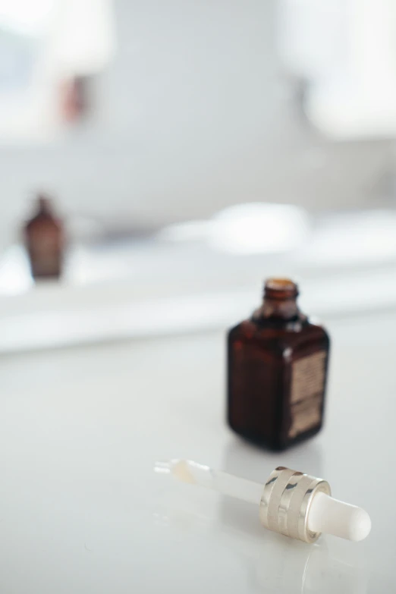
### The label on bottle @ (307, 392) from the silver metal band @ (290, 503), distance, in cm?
7.5 centimeters

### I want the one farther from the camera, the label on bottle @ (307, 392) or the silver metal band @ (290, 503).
The label on bottle

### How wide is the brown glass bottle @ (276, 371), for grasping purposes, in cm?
4.6 centimeters

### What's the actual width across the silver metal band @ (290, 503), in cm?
2.6 centimeters

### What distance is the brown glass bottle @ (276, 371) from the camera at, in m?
0.418 meters

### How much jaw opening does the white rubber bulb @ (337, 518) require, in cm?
1.3 centimeters

